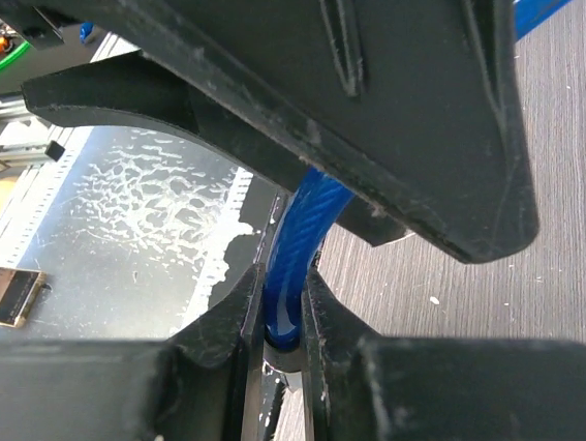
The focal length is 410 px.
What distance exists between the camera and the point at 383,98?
0.06m

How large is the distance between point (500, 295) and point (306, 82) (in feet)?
1.11

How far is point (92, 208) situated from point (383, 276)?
17.35 inches

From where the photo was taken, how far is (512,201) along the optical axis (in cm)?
6.6

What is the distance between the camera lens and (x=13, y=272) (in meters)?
0.57

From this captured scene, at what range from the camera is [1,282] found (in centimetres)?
56.8

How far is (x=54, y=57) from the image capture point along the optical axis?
0.94 metres

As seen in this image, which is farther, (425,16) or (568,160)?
(568,160)

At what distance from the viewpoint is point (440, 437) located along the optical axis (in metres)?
0.03

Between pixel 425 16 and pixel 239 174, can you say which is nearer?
pixel 425 16

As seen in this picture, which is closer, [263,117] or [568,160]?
[263,117]

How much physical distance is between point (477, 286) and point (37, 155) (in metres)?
0.72

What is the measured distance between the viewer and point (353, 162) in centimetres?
6.3

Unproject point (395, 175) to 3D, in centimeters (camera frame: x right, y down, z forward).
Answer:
(1.6, -0.7, 6.5)

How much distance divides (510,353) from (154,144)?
0.64 meters

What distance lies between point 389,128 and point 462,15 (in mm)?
21

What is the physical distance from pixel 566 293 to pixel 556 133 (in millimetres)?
162

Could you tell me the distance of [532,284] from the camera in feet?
1.10

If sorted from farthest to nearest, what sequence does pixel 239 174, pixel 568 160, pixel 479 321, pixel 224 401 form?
pixel 239 174, pixel 568 160, pixel 479 321, pixel 224 401

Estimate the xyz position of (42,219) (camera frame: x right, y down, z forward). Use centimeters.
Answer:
(-39.2, -0.1, 62.7)

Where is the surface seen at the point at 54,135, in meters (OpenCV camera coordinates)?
(-0.442, -0.158, 0.744)

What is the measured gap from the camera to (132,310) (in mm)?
473

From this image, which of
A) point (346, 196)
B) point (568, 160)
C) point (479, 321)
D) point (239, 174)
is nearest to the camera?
point (346, 196)
